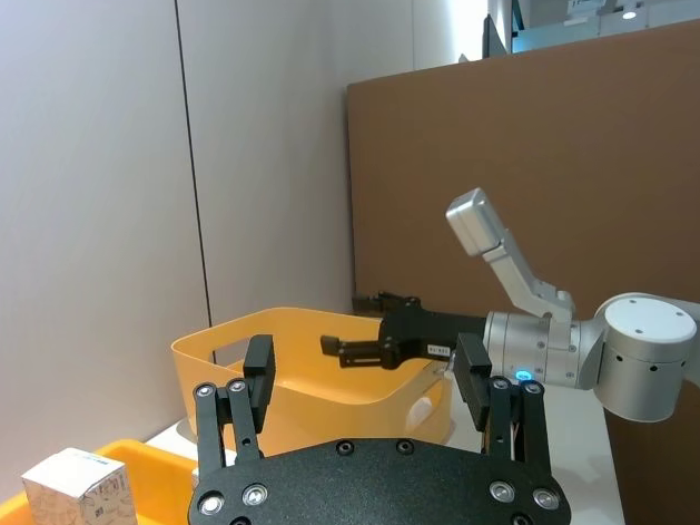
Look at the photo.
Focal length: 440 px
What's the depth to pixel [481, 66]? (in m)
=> 0.778
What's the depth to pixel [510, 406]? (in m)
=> 0.154
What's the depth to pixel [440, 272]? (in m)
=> 0.902
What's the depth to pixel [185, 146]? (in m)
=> 0.559
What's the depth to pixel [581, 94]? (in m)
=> 0.712
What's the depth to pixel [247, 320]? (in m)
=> 0.612
